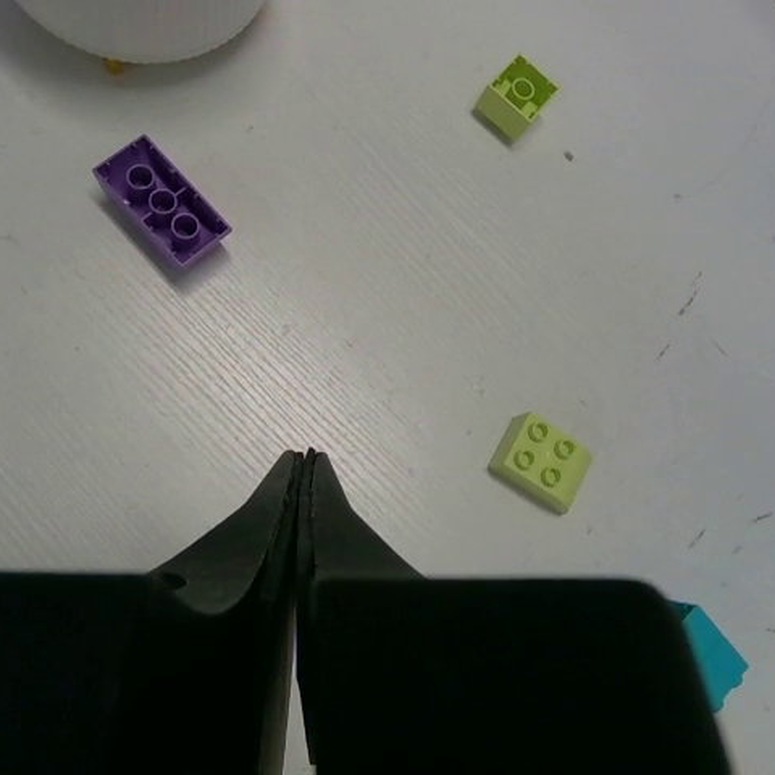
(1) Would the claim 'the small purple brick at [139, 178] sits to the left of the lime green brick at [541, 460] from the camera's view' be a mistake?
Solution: no
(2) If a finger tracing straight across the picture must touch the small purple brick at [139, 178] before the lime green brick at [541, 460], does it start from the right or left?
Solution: left
